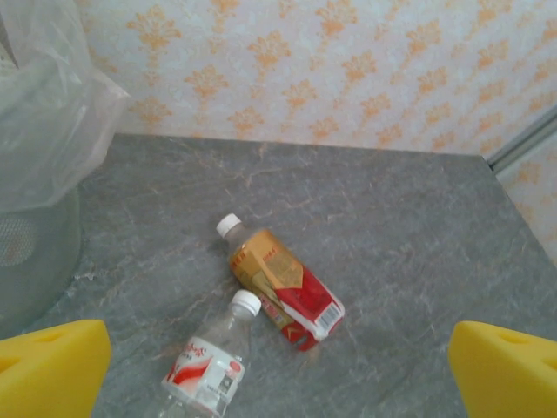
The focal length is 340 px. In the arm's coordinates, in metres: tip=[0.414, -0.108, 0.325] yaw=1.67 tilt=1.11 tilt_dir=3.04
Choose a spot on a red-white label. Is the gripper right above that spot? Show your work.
Red-white label: pixel (209, 370)
Where the gripper would land: below the image
Offset right in the image ~ 0.025 m
Offset up in the image ~ 0.035 m
Image right, in the arm's axes = (cos(yaw), sin(yaw)) = (cos(1.67), sin(1.67)) = (-0.099, 0.995)
Image up, in the arm's axes = (-sin(yaw), cos(yaw)) = (-0.995, -0.099)
Move = offset right * image right + offset up * image up = 0.025 * (-0.099, 0.995) + 0.035 * (-0.995, -0.099) = (-0.037, 0.021) m
Target = tip + move = (0.414, -0.108) + (-0.037, 0.021) = (0.377, -0.087) m
Distance to move = sqrt((-0.037)**2 + 0.021**2) = 0.043 m
Lined up (within 0.02 m)? 0.043 >= 0.02, so no
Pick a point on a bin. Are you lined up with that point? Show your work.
Bin: pixel (35, 253)
Where the gripper would land: below the image
Offset right in the image ~ -0.128 m
Offset up in the image ~ 0.097 m
Image right, in the arm's axes = (cos(yaw), sin(yaw)) = (cos(1.67), sin(1.67)) = (-0.099, 0.995)
Image up, in the arm's axes = (-sin(yaw), cos(yaw)) = (-0.995, -0.099)
Move = offset right * image right + offset up * image up = -0.128 * (-0.099, 0.995) + 0.097 * (-0.995, -0.099) = (-0.084, -0.137) m
Target = tip + move = (0.414, -0.108) + (-0.084, -0.137) = (0.330, -0.245) m
Distance to move = sqrt((-0.084)**2 + (-0.137)**2) = 0.161 m
Lined up (within 0.02 m)? 0.161 >= 0.02, so no
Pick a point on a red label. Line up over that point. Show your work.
Red label: pixel (306, 298)
Where the gripper would land: below the image
Offset right in the image ~ 0.124 m
Offset up in the image ~ 0.114 m
Image right, in the arm's axes = (cos(yaw), sin(yaw)) = (cos(1.67), sin(1.67)) = (-0.099, 0.995)
Image up, in the arm's axes = (-sin(yaw), cos(yaw)) = (-0.995, -0.099)
Move = offset right * image right + offset up * image up = 0.124 * (-0.099, 0.995) + 0.114 * (-0.995, -0.099) = (-0.126, 0.112) m
Target = tip + move = (0.414, -0.108) + (-0.126, 0.112) = (0.288, 0.004) m
Distance to move = sqrt((-0.126)**2 + 0.112**2) = 0.169 m
Lined up to begin with (within 0.02 m)? 0.169 >= 0.02, so no
